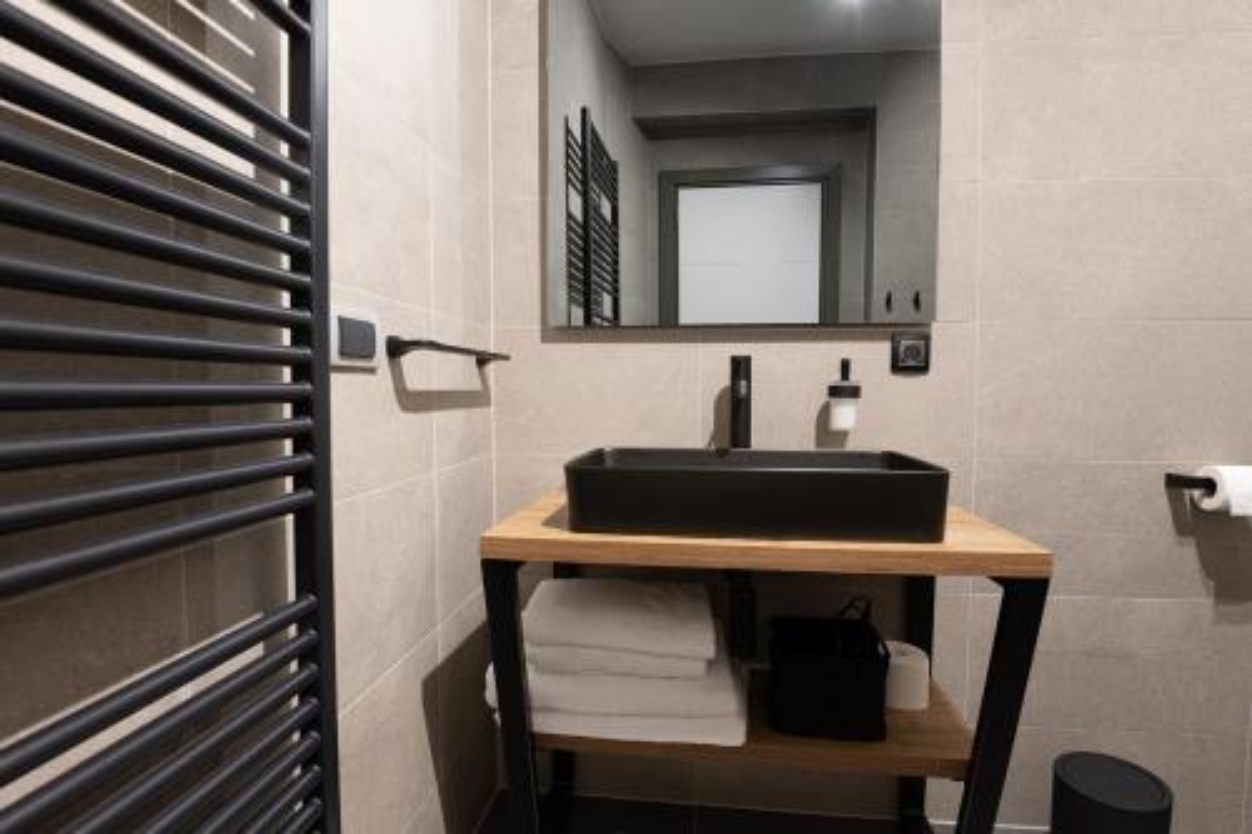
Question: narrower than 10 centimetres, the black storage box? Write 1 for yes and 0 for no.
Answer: 0

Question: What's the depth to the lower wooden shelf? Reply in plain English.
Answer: 116.1 centimetres or so.

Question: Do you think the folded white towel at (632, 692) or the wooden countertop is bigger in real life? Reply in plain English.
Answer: It'd be the wooden countertop.

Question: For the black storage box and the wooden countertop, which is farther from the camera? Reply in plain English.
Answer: the black storage box

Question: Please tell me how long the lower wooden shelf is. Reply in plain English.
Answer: Roughly 61.9 centimetres at its longest.

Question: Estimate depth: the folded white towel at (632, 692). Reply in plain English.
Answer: Around 116.8 centimetres.

